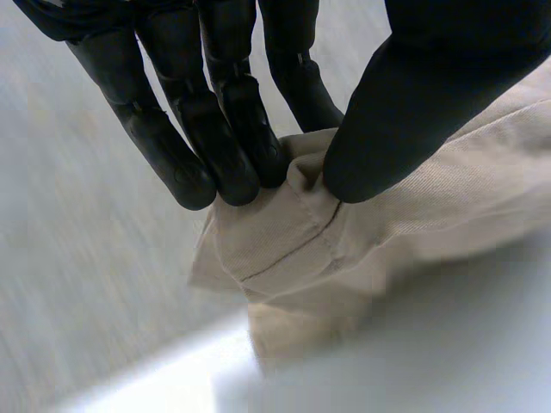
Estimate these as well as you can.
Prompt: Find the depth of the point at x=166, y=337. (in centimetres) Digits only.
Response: 57.0

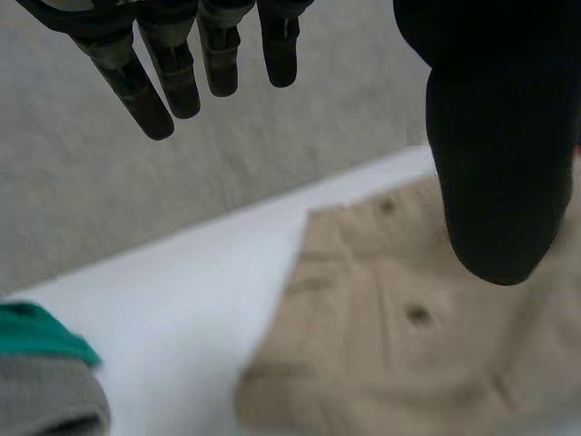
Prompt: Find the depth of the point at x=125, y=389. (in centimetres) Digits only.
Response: 29.5

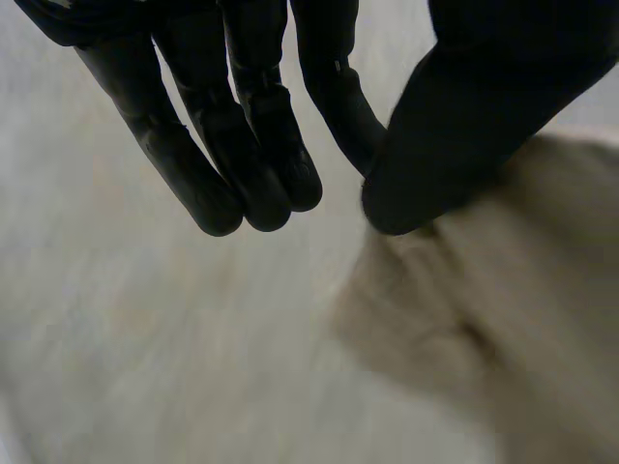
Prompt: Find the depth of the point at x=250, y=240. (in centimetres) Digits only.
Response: 53.2

